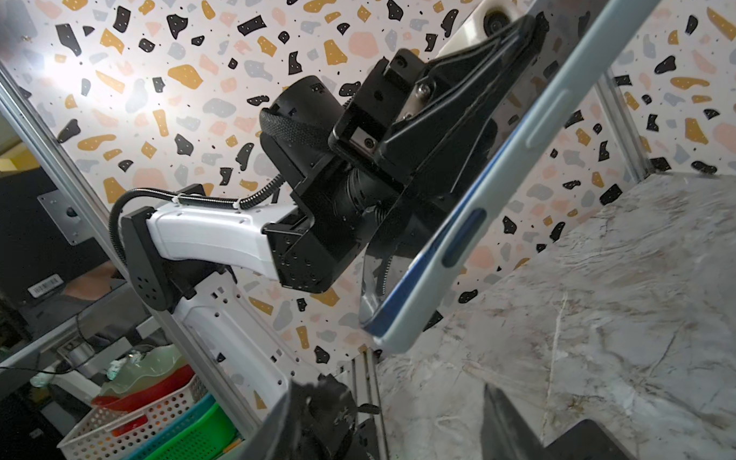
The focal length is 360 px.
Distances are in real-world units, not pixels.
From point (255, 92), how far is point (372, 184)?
616 mm

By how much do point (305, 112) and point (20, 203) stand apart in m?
0.821

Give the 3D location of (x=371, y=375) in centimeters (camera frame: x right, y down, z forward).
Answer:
(1.1, 26.7, 74.4)

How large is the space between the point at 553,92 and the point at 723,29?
2.236 ft

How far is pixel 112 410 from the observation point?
0.803 meters

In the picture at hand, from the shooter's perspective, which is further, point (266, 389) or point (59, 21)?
point (59, 21)

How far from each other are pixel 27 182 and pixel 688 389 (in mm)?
1139

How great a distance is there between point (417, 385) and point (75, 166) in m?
0.739

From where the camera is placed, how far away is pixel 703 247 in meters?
0.497

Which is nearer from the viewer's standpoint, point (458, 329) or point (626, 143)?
point (458, 329)

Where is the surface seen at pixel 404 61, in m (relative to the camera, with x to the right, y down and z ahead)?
(0.022, -0.092, 0.204)

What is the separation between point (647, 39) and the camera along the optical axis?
615 millimetres

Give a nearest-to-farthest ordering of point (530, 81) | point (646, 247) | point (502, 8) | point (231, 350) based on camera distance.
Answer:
1. point (530, 81)
2. point (502, 8)
3. point (231, 350)
4. point (646, 247)

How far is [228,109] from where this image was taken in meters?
0.742

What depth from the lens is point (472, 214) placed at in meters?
0.112

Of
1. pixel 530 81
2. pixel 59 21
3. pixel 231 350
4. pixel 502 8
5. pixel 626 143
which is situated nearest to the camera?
pixel 530 81

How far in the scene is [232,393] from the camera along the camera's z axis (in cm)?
79.9

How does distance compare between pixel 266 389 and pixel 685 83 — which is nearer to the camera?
pixel 266 389

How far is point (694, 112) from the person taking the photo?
60.8 centimetres

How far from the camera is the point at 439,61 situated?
190 mm

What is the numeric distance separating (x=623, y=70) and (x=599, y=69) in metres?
0.815

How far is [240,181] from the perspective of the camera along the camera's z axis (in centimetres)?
76.4

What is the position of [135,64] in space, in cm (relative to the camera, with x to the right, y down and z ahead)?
(-44.7, -30.3, 71.6)
